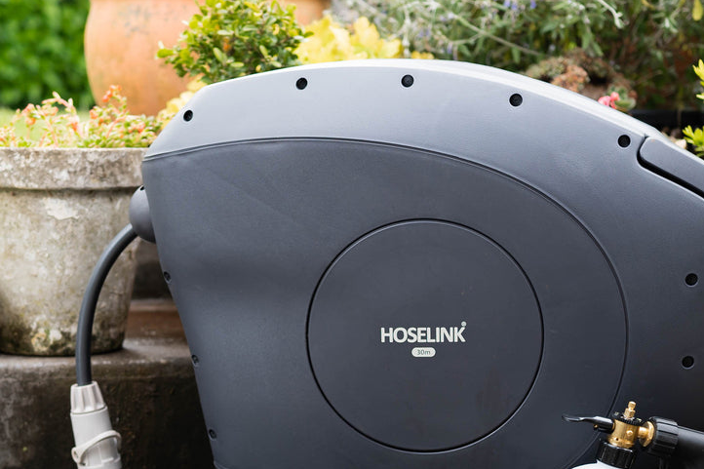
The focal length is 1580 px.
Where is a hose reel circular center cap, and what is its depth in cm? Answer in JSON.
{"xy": [424, 336], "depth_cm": 135.2}
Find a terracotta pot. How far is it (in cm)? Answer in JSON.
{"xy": [162, 22], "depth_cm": 221.1}
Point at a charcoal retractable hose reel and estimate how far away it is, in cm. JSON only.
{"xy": [430, 294], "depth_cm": 134.5}
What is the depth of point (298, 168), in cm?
133.3
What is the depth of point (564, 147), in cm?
130.1
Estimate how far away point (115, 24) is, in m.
2.268
